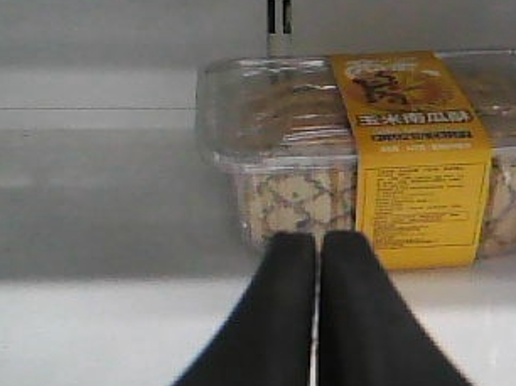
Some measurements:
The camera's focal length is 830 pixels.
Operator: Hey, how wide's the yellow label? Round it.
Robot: 7cm
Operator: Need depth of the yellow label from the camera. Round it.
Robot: 44cm
